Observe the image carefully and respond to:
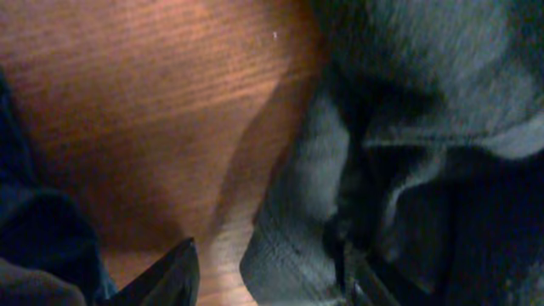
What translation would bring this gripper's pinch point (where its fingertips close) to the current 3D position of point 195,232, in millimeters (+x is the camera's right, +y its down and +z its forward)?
(-28, -4, 9)

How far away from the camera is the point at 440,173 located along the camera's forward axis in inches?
2.98

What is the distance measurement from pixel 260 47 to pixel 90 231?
0.287ft

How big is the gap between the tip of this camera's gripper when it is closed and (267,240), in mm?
4

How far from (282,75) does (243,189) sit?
4.2 centimetres

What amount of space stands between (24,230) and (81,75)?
49 millimetres

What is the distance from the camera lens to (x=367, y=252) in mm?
79

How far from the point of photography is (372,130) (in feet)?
0.245

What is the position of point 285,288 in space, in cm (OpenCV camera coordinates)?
(0.4, 4.8, 9.8)

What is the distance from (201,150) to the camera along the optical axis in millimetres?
96

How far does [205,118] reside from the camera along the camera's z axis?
0.308ft

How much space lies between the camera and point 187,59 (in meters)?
0.089

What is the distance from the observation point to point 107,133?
0.309 ft

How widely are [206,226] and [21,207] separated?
0.054 meters

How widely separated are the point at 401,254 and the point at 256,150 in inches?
2.24

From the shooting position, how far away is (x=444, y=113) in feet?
0.202

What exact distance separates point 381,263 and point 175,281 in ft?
0.180

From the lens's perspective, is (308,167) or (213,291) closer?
(308,167)

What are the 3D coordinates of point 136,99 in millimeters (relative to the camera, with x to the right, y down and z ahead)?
(-46, -18, 92)

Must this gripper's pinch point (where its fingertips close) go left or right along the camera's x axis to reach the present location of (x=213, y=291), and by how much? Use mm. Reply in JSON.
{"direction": "left", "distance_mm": 23}

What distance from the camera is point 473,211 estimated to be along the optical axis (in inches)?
2.92

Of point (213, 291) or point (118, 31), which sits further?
point (213, 291)

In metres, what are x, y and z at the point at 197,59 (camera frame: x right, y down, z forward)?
(-0.024, -0.031, 0.089)
